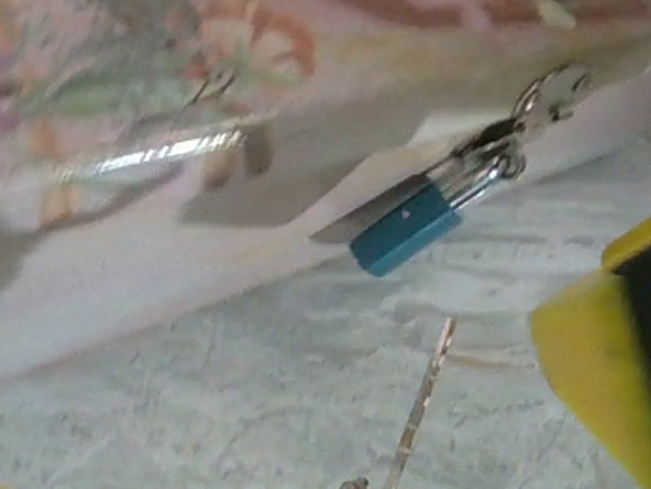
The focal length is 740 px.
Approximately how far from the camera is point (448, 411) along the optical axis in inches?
7.64

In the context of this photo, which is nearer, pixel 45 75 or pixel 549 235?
pixel 45 75

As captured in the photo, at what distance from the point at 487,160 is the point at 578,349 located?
6.1cm

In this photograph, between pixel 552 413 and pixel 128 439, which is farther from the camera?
pixel 552 413

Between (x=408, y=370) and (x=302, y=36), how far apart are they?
0.345ft

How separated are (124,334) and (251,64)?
8.3 cm

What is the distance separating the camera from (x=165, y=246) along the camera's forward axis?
13.3 cm

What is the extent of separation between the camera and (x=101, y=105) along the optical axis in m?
0.101

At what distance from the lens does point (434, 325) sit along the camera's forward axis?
0.671 ft

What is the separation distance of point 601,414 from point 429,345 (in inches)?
3.77

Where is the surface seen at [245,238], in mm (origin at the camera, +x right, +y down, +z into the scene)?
(-16, -1, 149)

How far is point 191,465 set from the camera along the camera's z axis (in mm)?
166

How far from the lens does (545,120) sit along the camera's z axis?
0.162 meters

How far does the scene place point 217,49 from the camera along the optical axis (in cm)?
11.1

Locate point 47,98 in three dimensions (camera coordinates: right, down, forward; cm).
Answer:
(-3.7, -1.9, 9.9)

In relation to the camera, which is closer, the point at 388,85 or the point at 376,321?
the point at 388,85

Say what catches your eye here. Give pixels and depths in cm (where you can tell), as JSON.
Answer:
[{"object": "small blue padlock", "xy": [408, 225], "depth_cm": 16.2}, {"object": "pink floral box", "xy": [221, 4], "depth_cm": 11.5}, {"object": "thin metal key", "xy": [418, 401]}]

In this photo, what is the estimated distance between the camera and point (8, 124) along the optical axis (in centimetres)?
9.6
